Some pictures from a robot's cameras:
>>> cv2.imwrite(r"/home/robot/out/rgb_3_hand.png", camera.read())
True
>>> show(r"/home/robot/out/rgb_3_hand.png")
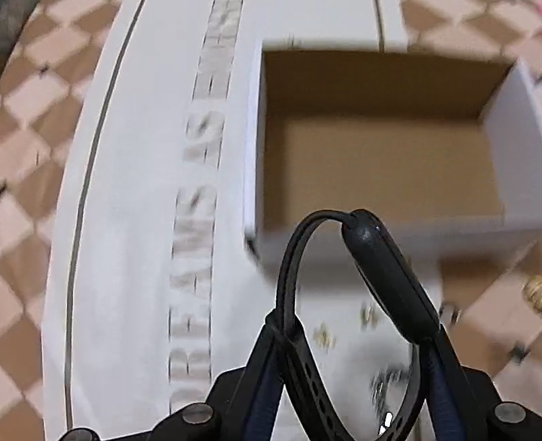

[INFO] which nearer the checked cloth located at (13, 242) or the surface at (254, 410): the surface at (254, 410)
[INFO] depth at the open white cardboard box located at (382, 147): 0.28 m
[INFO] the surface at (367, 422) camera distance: 0.22 m
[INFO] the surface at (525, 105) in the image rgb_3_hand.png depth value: 0.22 m
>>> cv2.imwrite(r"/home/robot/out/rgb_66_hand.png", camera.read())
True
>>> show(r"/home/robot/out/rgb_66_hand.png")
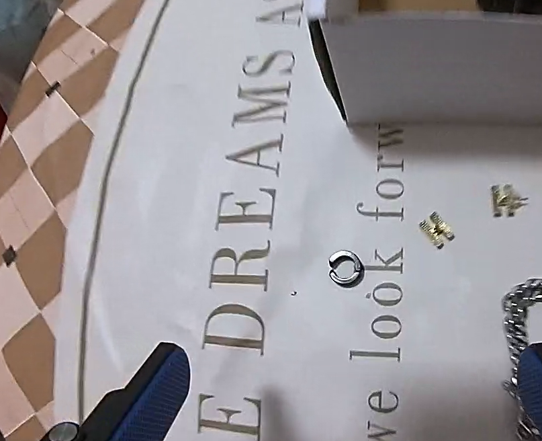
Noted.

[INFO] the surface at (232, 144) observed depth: 0.20 m
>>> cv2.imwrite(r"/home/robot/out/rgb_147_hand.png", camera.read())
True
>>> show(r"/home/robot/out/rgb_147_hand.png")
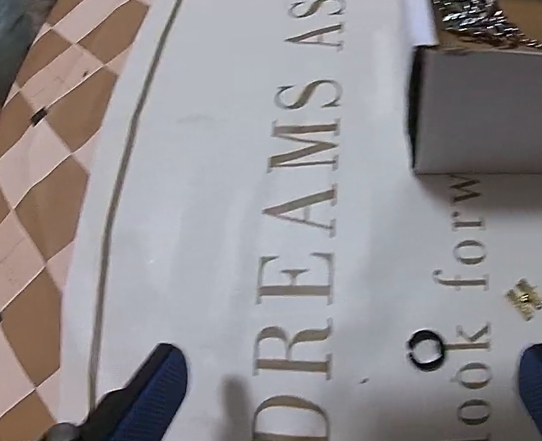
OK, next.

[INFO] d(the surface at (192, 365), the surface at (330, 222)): 0.08 m
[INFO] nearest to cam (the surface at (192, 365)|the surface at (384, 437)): the surface at (384, 437)
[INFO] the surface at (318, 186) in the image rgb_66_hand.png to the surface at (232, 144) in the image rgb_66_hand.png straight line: 0.05 m
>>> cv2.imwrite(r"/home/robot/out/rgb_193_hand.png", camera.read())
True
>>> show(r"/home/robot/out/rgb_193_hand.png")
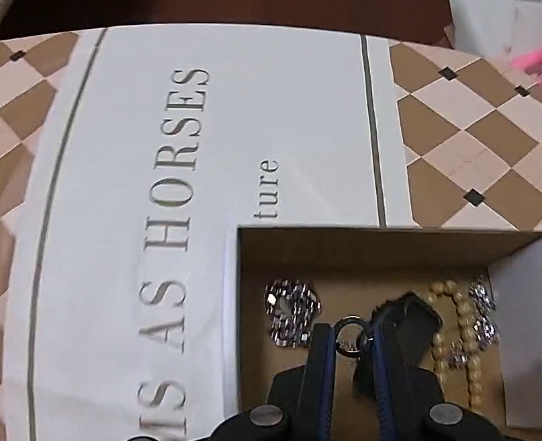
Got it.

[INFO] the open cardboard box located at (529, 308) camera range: 0.21 m
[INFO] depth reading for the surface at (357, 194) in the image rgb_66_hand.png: 0.17 m
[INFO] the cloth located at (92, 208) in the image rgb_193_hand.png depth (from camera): 0.25 m
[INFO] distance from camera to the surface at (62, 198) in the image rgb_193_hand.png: 0.25 m
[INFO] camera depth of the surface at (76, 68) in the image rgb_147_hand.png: 0.23 m
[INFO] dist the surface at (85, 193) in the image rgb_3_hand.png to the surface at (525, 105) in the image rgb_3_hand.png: 0.31 m
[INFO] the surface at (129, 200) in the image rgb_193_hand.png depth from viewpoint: 0.26 m
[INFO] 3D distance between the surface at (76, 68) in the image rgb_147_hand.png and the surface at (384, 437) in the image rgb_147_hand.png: 0.26 m
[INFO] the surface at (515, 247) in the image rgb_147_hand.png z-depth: 0.13 m
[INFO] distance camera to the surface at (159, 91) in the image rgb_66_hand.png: 0.22 m
